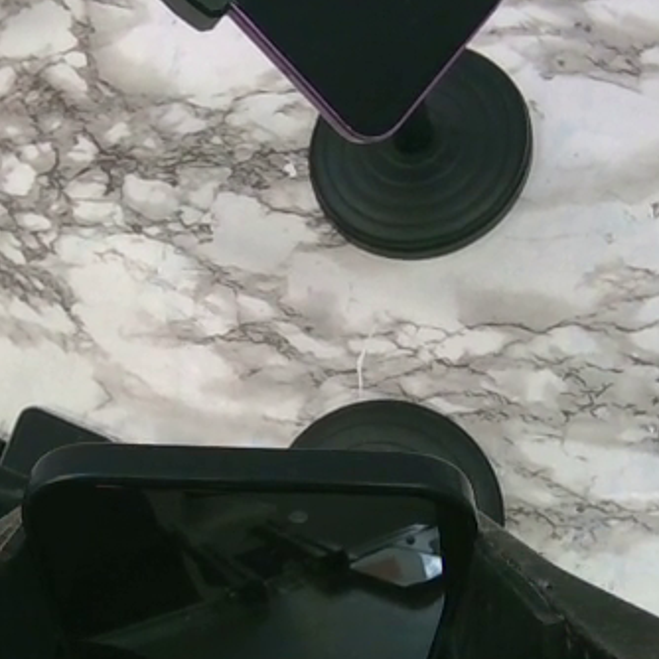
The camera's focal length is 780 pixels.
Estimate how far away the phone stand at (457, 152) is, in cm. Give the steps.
Actual span ≈ 10.8 cm
Endpoints: (327, 213), (529, 119)
Span in the image = √((529 - 327)² + (213 - 119)²) = 223 px
Depth = focal length × actual span / span in the image = 780 × 10.8 / 223 = 37.8 cm
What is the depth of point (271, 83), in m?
0.430
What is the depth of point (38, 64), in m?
0.478
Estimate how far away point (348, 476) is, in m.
0.115
